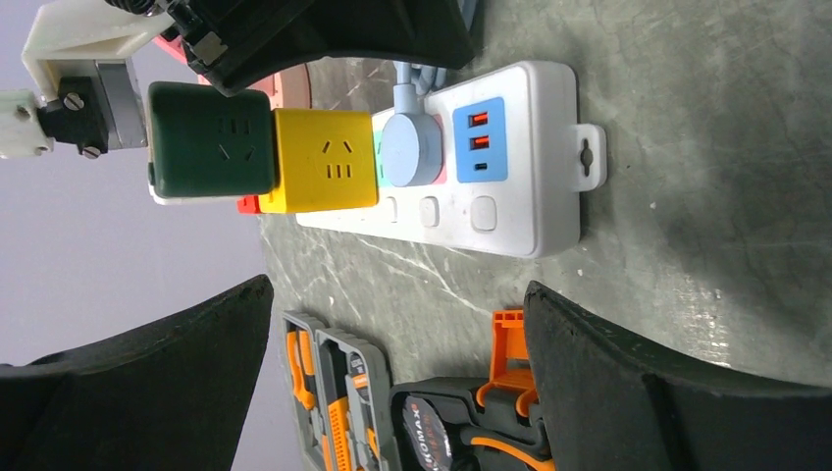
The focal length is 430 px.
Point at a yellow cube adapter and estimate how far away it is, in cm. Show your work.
Location: (325, 137)
Edges: (318, 110), (318, 210)
Size in pixels = 210 - 110 = 100 px
Actual size ≈ 5.6 cm
Distance from the camera = focal length * actual size / size in pixels = 430 * 5.6 / 100 = 24.1 cm
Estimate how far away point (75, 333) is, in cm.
54.1
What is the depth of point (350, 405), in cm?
40.9
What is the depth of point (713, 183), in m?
0.14
